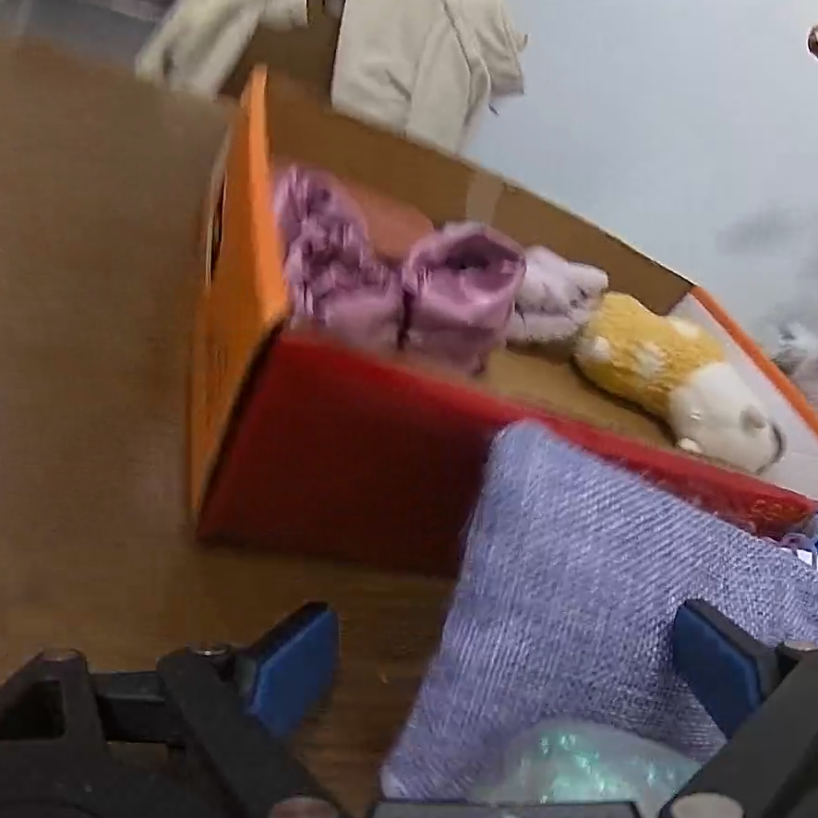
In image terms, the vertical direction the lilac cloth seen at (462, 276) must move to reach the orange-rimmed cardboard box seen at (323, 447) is down.
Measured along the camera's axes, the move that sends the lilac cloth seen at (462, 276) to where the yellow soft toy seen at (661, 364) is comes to 10.1 cm right, 2.2 cm down and 10.5 cm forward.
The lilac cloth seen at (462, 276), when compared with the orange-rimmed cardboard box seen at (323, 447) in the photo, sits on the right.
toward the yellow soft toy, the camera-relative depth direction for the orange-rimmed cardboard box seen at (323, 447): farther
